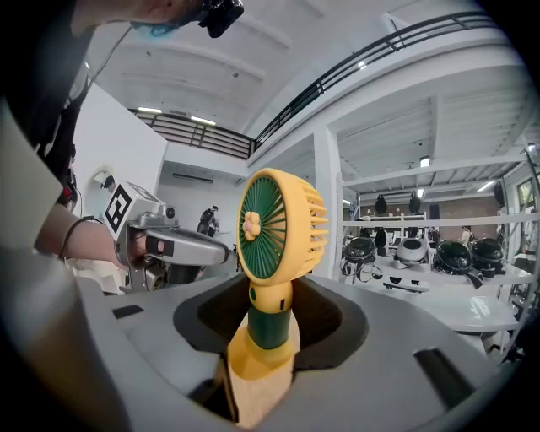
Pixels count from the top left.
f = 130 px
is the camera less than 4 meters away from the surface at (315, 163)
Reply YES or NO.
YES.
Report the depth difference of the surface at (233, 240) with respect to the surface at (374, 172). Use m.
1.51 meters.
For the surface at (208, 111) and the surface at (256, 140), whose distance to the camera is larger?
The surface at (208, 111).
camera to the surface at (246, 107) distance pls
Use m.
4.36 meters.
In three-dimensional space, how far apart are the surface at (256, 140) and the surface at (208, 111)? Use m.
3.59 meters.
